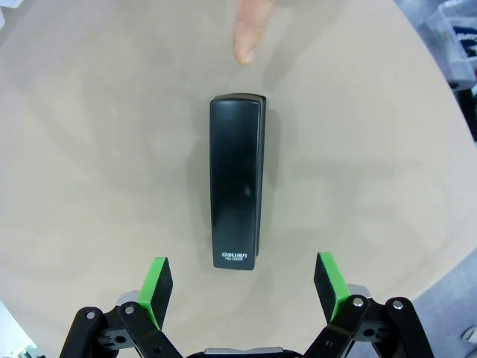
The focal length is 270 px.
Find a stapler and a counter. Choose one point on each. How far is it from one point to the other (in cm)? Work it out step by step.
Stapler: at (237, 190), depth ~ 15.4 cm
Counter: at (89, 149), depth ~ 20.7 cm
Offset across the image ~ 13.1 cm
Depth offset = 20.7 - 15.4 = 5.3 cm
Total distance = sqrt(offset across the image**2 + depth offset**2) = sqrt(13.1**2 + 5.3**2) = 14.1 cm
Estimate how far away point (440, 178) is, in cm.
18.6
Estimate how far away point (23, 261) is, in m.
0.242
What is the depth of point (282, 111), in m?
0.188
